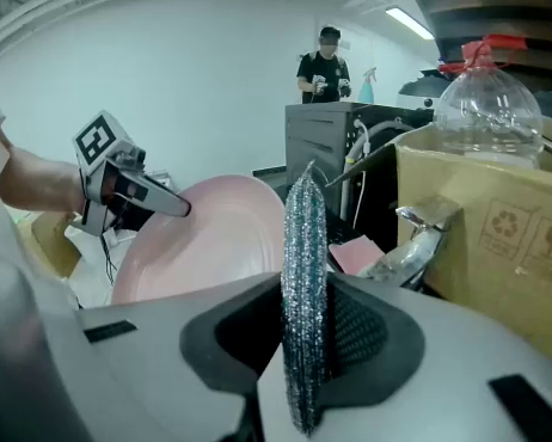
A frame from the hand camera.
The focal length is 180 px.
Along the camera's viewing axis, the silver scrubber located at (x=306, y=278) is 0.087 metres out.
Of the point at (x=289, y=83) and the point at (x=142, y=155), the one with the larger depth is the point at (x=289, y=83).
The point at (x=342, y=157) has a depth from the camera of 0.542 metres.
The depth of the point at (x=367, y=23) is 1.380 metres.
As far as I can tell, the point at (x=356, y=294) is 0.077 metres from the camera.
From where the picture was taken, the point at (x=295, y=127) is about 0.777 metres away.
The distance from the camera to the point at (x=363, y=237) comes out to 0.378 metres.
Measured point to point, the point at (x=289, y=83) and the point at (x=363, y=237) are 2.141 metres apart.
